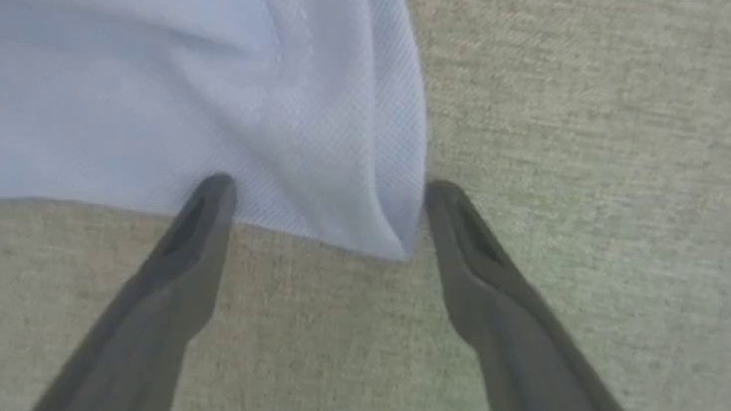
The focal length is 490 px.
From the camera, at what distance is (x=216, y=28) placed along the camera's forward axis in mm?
82

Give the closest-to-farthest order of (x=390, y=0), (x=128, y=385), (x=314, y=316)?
1. (x=128, y=385)
2. (x=390, y=0)
3. (x=314, y=316)

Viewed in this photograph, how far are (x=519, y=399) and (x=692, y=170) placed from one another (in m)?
0.060

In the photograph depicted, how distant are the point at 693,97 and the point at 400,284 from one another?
0.066 m

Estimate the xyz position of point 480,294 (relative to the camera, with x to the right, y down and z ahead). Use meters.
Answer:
(0.018, 0.014, 0.081)

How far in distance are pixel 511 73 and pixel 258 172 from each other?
0.170ft

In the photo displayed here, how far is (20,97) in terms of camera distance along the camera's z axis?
0.087 meters

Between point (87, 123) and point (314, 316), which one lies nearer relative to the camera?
point (87, 123)

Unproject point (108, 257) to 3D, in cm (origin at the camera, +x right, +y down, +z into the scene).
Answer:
(-5.6, 1.2, 10.4)

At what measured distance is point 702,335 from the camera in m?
0.108

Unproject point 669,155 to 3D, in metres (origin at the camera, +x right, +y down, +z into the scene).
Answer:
(0.057, -0.010, 0.098)

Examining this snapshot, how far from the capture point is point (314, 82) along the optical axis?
0.086 metres

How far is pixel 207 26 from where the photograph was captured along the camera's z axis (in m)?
0.081

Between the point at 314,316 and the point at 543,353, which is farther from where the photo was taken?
the point at 314,316

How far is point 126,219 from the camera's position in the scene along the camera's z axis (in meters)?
0.101

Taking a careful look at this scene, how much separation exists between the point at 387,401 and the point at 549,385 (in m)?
0.055

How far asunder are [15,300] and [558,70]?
126 millimetres

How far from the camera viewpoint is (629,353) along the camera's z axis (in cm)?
10.9

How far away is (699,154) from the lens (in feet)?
0.321

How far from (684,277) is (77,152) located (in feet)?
0.403

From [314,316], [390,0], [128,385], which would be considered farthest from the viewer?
[314,316]

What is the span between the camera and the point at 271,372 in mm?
114
